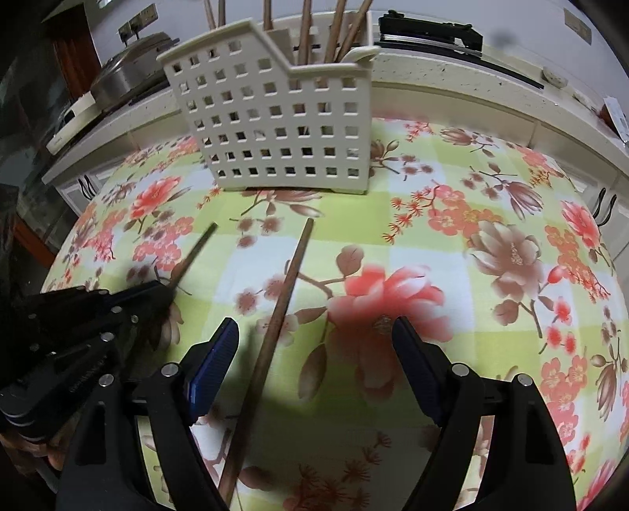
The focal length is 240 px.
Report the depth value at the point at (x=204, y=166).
Approx. 26.2 cm
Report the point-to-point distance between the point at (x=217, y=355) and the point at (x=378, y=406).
Approx. 8.4 cm
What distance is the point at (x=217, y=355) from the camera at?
Approx. 8.9 cm
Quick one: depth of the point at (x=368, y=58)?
Approx. 9.7 cm
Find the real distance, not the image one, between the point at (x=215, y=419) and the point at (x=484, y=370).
Approx. 16.0 cm
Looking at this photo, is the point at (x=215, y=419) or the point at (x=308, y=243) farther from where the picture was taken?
The point at (x=308, y=243)
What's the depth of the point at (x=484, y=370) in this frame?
Approx. 10.5 cm
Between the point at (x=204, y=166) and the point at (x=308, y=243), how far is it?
Approx. 19.2 cm
